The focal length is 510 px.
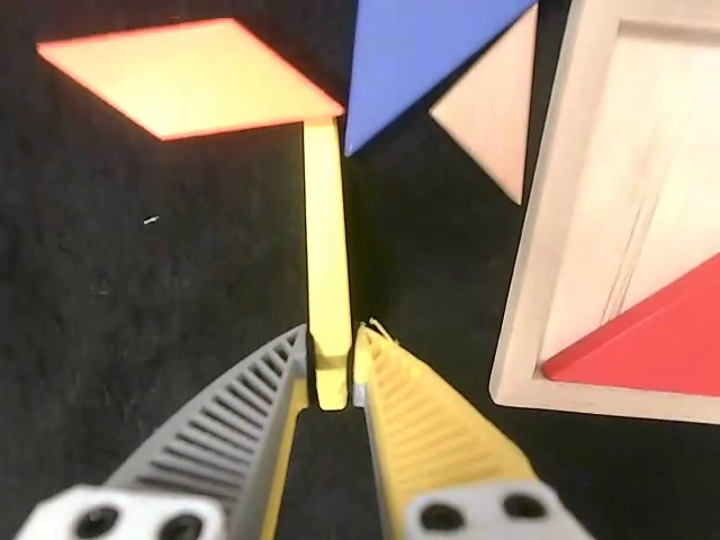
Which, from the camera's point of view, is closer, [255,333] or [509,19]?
[509,19]

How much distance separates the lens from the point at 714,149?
13.5 cm

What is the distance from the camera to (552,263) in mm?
142

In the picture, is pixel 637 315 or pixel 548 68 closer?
pixel 548 68

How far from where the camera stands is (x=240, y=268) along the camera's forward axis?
0.150 m

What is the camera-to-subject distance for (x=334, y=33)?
0.127m

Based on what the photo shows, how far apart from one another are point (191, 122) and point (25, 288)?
7.4cm

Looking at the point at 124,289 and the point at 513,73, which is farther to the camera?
the point at 124,289

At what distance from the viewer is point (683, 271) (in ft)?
0.484

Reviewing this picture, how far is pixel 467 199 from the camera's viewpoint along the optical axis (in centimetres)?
14.2

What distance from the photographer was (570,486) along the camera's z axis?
0.178 meters

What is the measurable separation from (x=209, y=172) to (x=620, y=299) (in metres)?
0.123

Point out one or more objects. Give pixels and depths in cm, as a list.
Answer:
- pale wooden triangle [495, 107]: 12.8 cm
- dark blue triangle [422, 51]: 12.2 cm

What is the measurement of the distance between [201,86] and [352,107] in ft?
0.124

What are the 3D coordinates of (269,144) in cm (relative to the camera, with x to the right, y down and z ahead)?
(-2.1, -3.2, 13.7)

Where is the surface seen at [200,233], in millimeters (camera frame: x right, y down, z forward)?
(-42, -9, 146)

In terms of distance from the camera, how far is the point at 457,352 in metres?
0.160

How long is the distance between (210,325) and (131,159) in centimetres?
5.3
